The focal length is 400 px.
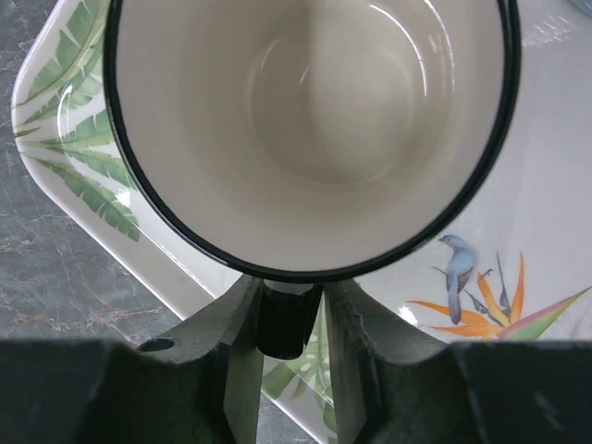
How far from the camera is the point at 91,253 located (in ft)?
0.734

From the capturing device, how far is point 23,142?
0.633 feet

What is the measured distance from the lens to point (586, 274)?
0.175 meters

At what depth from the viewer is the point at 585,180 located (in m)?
0.166

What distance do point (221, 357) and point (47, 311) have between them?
0.222 meters

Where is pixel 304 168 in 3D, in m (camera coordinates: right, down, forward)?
(0.003, -0.018, 0.137)

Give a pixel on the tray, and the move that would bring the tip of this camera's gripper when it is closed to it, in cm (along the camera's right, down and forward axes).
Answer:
(557, 194), offset (11.2, -2.9, 1.9)

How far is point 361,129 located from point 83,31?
0.472 ft

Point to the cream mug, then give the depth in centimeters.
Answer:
[307, 129], 13.5 centimeters

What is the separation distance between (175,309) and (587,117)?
20.3cm

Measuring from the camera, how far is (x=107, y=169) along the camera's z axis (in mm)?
205

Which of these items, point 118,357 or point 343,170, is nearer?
point 118,357

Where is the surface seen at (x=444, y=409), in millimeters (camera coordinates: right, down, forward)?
(14, 17, 36)

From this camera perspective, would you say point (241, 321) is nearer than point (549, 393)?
No

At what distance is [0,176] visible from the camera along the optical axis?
0.728 feet

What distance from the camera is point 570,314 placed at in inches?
7.13

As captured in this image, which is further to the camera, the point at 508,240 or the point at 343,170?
the point at 508,240

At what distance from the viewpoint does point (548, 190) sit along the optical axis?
16.9 cm

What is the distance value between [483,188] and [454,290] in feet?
0.163
